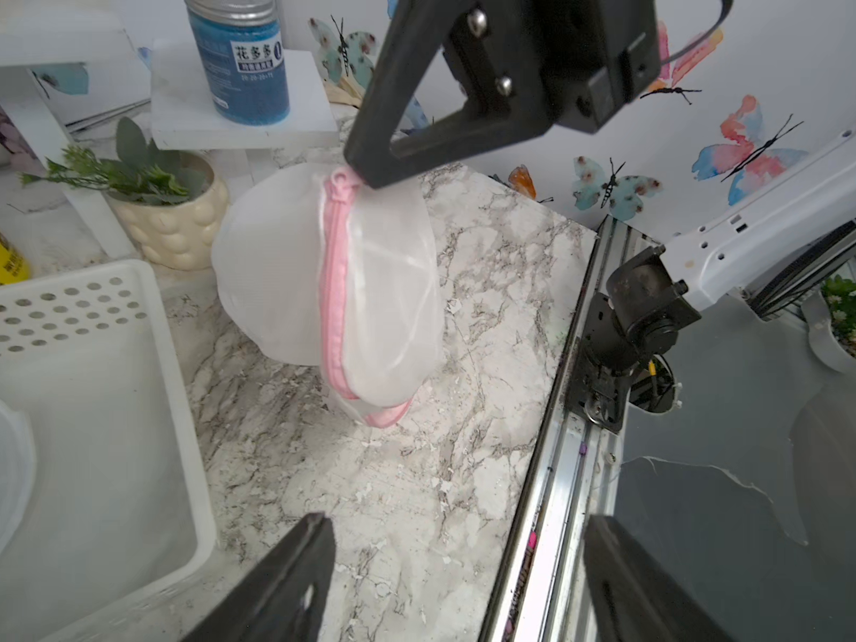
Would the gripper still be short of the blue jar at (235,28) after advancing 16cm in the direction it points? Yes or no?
yes
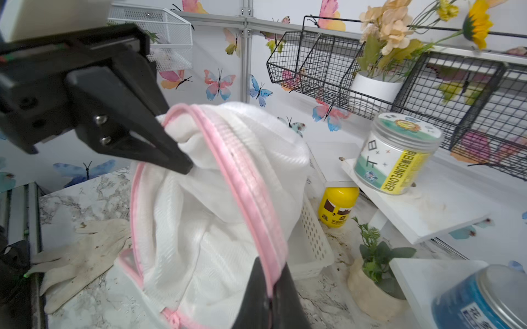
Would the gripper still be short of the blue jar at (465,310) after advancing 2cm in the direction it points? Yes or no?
yes
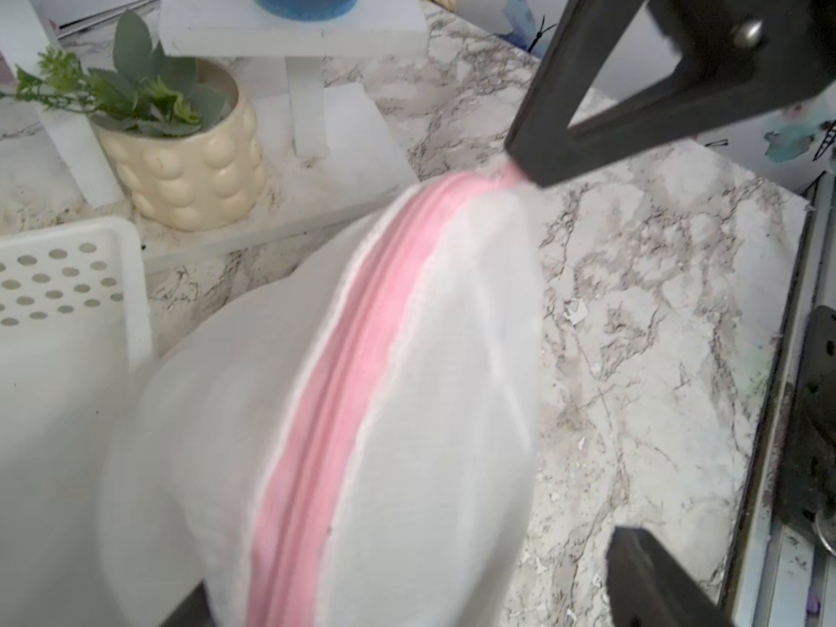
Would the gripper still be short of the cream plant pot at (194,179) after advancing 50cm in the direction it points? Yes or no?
no
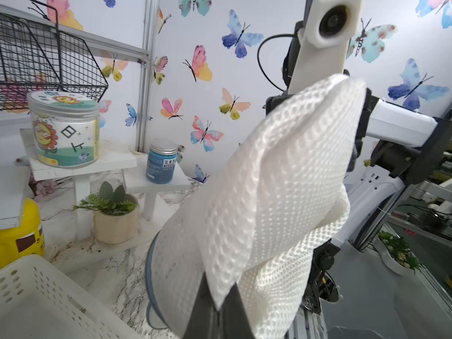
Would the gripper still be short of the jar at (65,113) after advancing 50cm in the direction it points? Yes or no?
no
